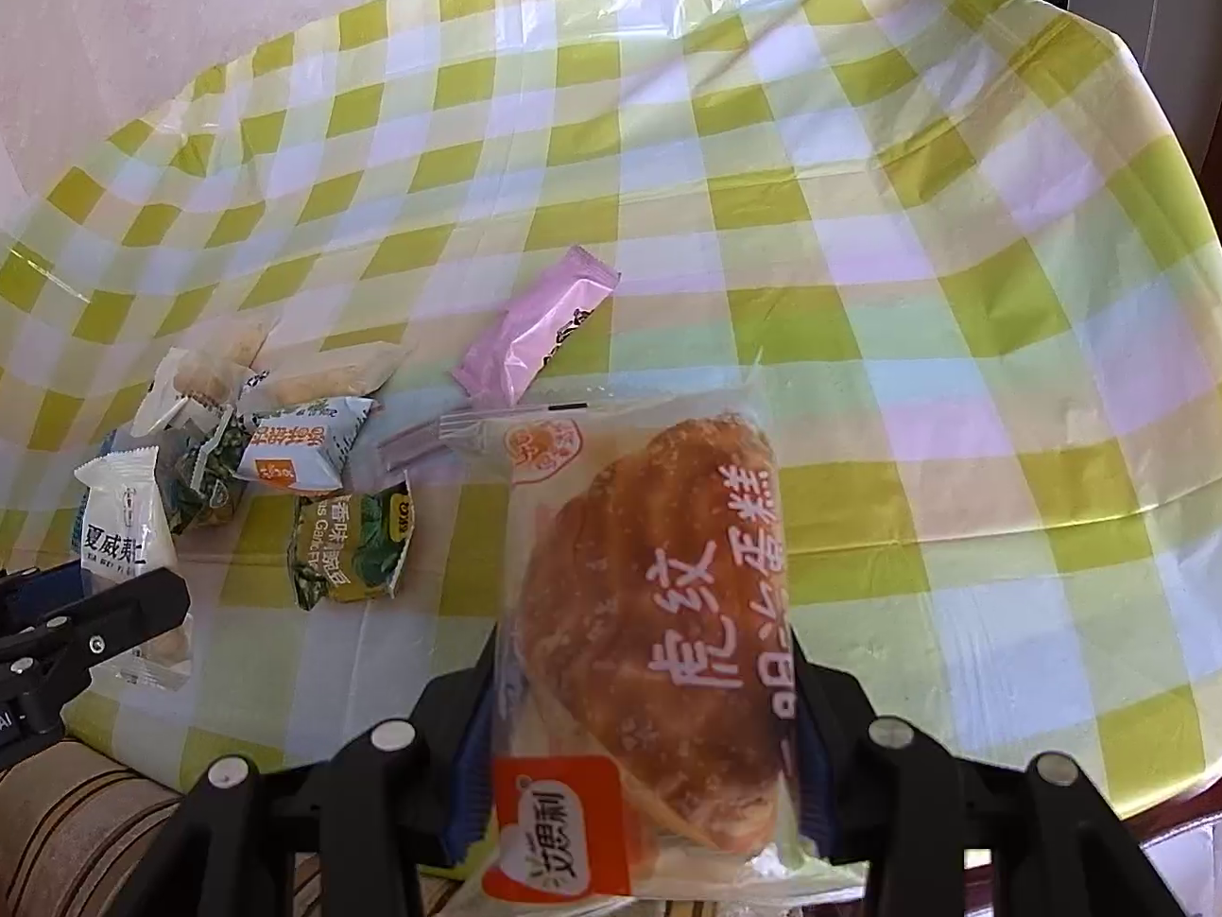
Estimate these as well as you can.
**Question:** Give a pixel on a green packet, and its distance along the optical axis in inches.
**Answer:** (354,553), 7.3in

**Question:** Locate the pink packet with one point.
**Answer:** (539,325)

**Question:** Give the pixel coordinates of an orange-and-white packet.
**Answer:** (298,453)

